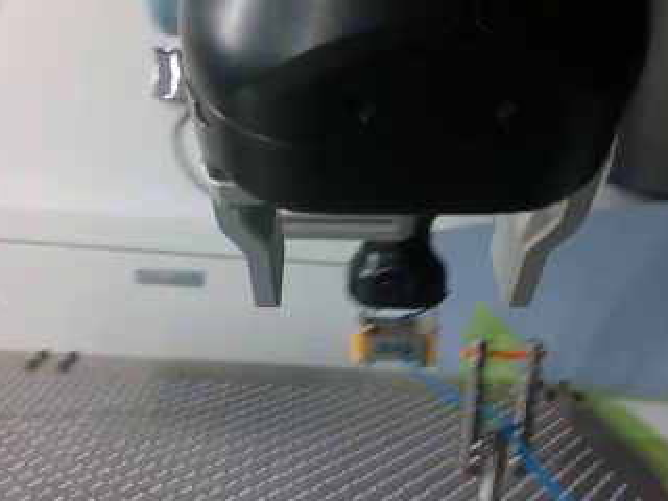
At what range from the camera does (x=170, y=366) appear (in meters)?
0.657

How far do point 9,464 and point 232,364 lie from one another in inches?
10.24

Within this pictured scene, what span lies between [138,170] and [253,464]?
3.195ft

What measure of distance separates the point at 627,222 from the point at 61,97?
1105 millimetres

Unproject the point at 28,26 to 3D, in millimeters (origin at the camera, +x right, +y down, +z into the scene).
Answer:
(-597, -438, 1264)

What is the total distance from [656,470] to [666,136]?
0.833m

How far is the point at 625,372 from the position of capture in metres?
0.860

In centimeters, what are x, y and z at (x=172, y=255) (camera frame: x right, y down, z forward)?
(-28.1, 0.9, 110.6)

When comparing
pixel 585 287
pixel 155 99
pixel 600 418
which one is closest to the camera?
pixel 600 418

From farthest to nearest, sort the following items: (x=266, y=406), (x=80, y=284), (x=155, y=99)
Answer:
(x=155, y=99), (x=80, y=284), (x=266, y=406)

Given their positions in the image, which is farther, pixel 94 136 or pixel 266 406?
pixel 94 136

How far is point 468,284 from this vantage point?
1.017 meters

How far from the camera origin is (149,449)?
1.589 feet

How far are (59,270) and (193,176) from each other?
1.134 ft

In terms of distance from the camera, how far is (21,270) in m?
1.097

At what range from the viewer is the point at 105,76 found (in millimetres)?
1290

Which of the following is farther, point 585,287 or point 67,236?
point 67,236

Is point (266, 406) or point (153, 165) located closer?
point (266, 406)

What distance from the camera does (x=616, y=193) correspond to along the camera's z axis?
1267mm

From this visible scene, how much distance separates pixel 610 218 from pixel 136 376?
0.864 m

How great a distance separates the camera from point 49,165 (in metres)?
1.317

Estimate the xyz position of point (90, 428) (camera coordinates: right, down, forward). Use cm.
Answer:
(-19.5, 14.4, 50.9)

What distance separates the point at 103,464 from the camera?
0.458 m
